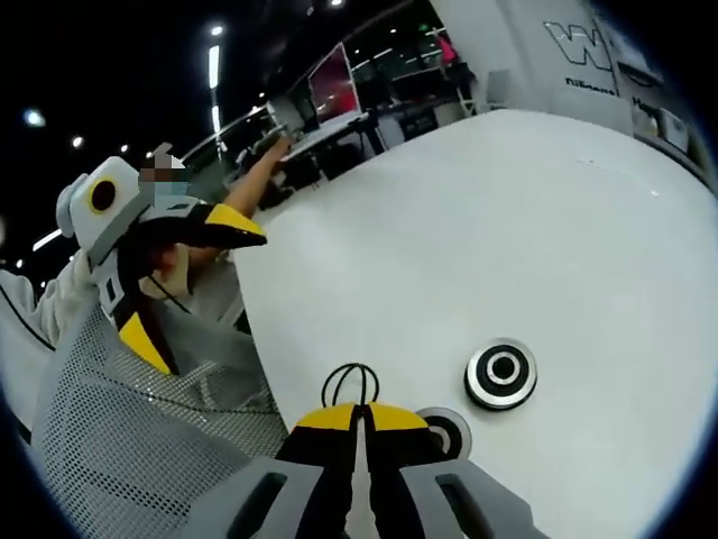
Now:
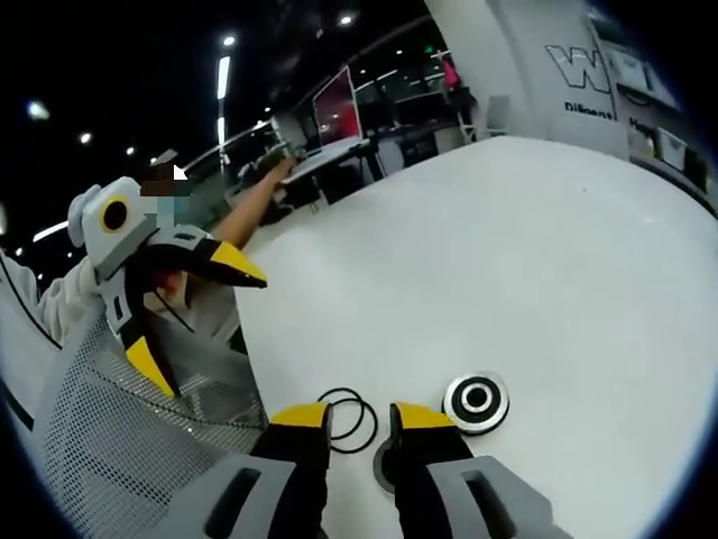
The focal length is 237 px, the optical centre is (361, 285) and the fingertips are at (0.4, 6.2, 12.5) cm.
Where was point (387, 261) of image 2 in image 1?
[394, 231]
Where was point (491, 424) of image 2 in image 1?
[518, 398]
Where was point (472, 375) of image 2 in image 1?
[498, 344]
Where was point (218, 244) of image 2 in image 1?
[212, 206]
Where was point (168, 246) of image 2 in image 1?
[161, 219]
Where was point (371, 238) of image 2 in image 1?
[376, 209]
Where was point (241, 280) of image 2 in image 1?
[239, 238]
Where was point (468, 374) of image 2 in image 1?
[493, 343]
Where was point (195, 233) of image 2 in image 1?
[188, 201]
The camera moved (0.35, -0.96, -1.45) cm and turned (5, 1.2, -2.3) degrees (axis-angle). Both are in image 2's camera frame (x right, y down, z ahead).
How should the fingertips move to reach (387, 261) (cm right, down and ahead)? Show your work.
Match in image 1: (394, 231)
Lens distortion: small
Corrected for the turn = (394, 231) rotated by (-5, -1.2, 2.3) degrees = (390, 254)
Disparity in y = 254 - 261 = -7 px, too small to triangulate
Depth ≈ 29.5 cm
Right of the camera = (x - centre x) × depth / focal length = (387 - 361) × 29.5 / 237 = 3.2 cm
Down from the camera = (y - centre y) × depth / focal length = (261 - 285) × 29.5 / 237 = -3.0 cm
From the fingertips = (right, down, depth) - fingertips = (3.2, -3.0, 29.5) - (0.4, 6.2, 12.5) = (2.8, -9.2, 17.0) cm
If I closed now, would that point be between the fingertips? no
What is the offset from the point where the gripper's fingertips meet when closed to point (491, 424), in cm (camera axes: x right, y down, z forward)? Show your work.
Match in image 1: (518, 398)
Lens distortion: too large to triangulate
Depth ≈ 10.4 cm
Right of the camera ≈ 7.4 cm
Down from the camera ≈ 8.0 cm
From the fingertips = (right, down, depth) - fingertips = (7.4, 8.0, 10.4) - (0.4, 6.2, 12.5) = (7.0, 1.8, -2.1) cm
If I closed now, would that point be between the fingertips? no
